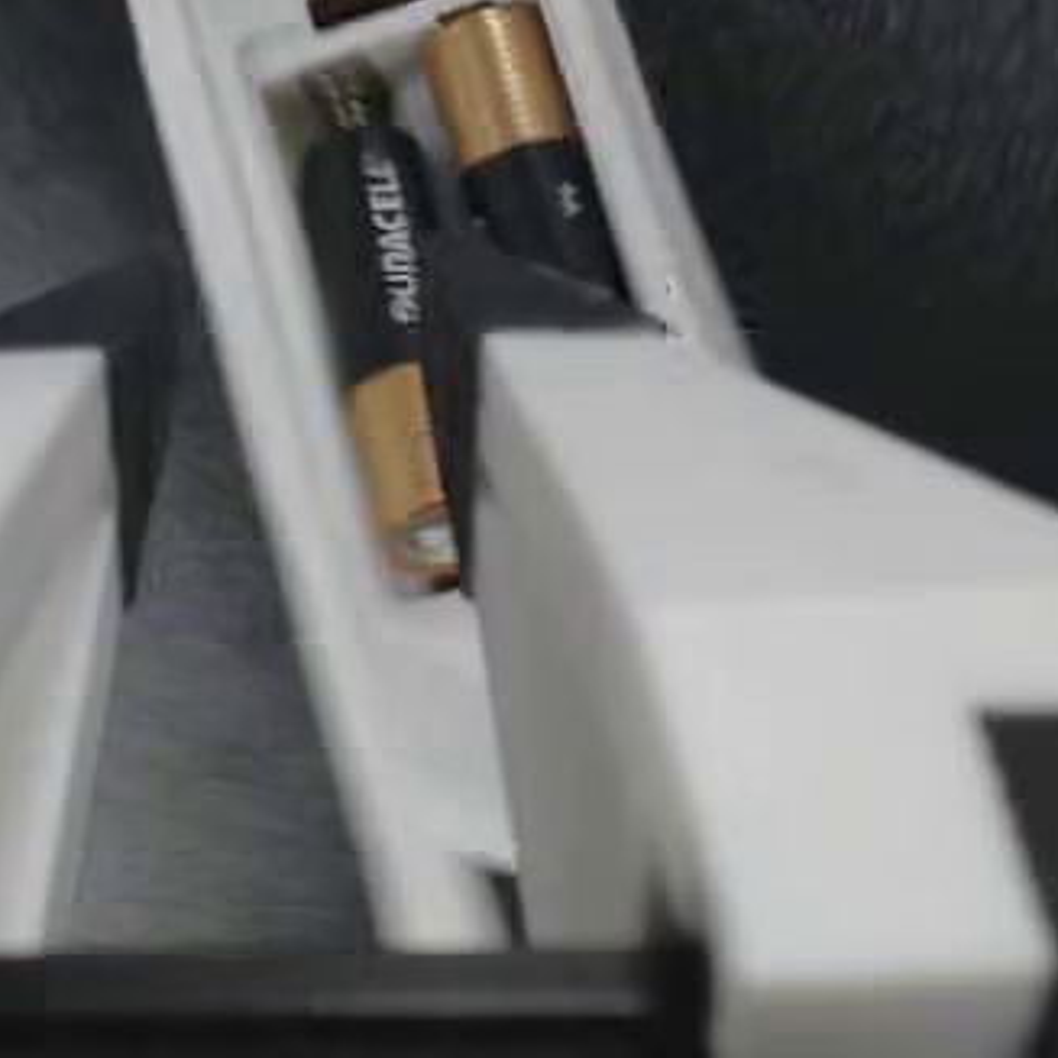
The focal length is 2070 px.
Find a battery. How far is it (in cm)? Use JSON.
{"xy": [363, 166], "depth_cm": 20.8}
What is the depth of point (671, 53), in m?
0.227
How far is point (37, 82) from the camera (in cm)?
24.6
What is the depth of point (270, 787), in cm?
22.0
